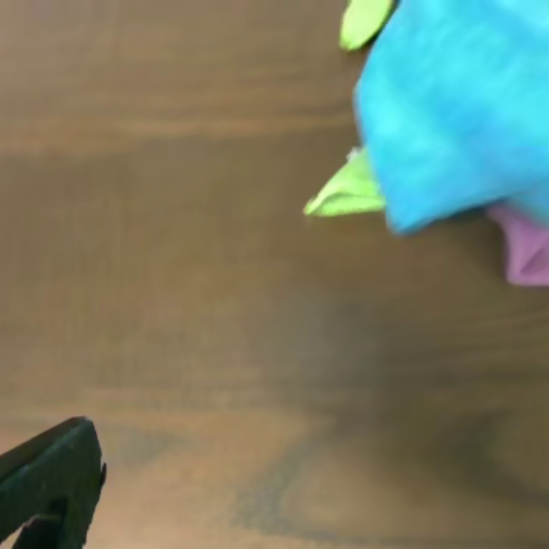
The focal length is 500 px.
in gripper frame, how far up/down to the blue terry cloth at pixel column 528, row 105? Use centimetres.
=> Move the gripper 4.6 centimetres up.
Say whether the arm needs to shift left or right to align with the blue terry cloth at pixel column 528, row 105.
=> The blue terry cloth at pixel column 528, row 105? right.
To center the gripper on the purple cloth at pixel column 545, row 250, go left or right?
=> It's right for the purple cloth at pixel column 545, row 250.
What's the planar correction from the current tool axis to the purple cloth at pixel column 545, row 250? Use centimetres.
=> Move 11.0 centimetres right and 2.6 centimetres down.
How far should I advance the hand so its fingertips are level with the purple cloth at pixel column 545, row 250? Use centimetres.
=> Around 17.0 centimetres forward.
